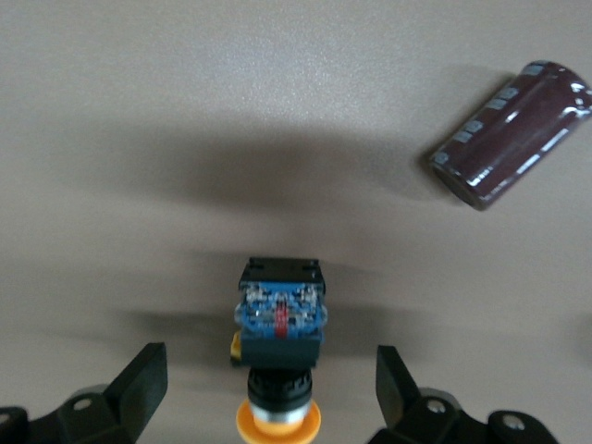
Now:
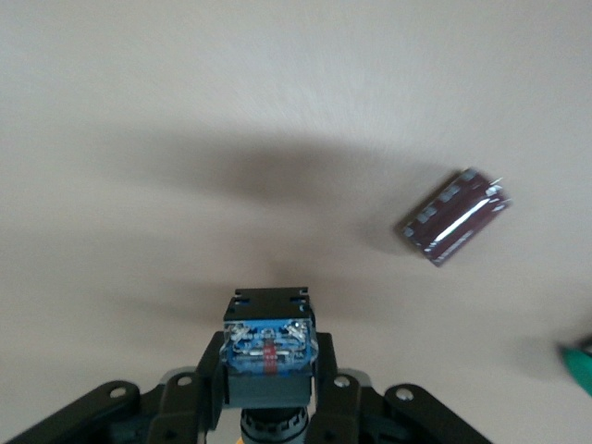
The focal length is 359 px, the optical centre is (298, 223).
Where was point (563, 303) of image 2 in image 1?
out of view
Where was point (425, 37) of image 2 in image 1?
out of view
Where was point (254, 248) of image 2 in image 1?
[223, 192]
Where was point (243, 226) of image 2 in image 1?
[206, 160]
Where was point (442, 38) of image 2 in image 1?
out of view
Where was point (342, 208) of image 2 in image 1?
[345, 132]
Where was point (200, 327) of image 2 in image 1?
[153, 306]
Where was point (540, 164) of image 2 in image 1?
out of view
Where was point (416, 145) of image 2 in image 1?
[452, 35]
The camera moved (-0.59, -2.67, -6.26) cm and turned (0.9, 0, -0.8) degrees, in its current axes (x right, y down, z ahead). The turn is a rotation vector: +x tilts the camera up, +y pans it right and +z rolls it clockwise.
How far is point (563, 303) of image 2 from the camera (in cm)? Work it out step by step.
In image 1: out of view, so can't triangulate
Estimated depth: about 22.7 cm
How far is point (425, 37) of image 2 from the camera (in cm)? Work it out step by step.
In image 1: out of view, so can't triangulate
Estimated depth: about 18.9 cm
